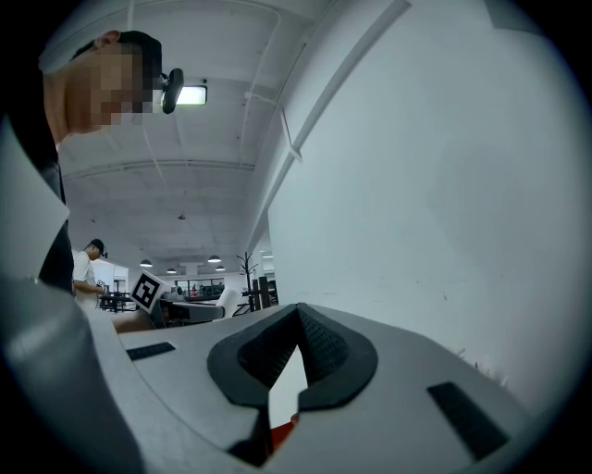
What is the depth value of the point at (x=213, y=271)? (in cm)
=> about 513.9cm
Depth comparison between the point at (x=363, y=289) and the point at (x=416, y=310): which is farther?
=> the point at (x=363, y=289)
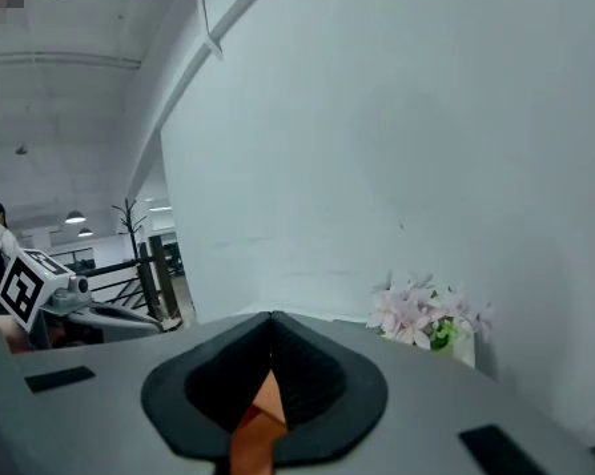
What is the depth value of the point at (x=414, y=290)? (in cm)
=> about 35.6cm
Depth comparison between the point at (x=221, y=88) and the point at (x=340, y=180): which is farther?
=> the point at (x=221, y=88)
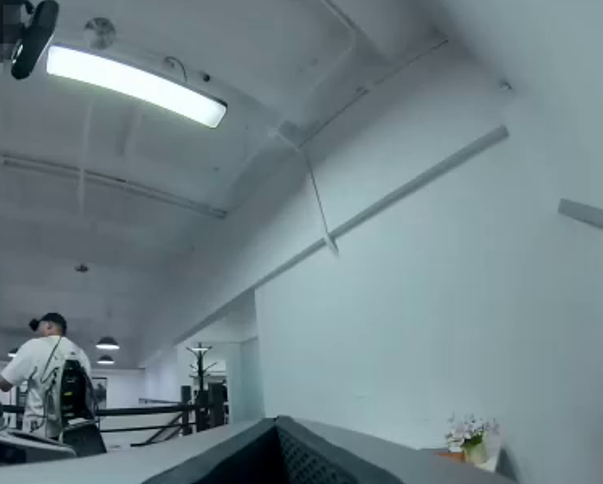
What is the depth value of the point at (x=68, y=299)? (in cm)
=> about 407.0cm
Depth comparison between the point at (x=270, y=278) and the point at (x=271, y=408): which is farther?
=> the point at (x=270, y=278)
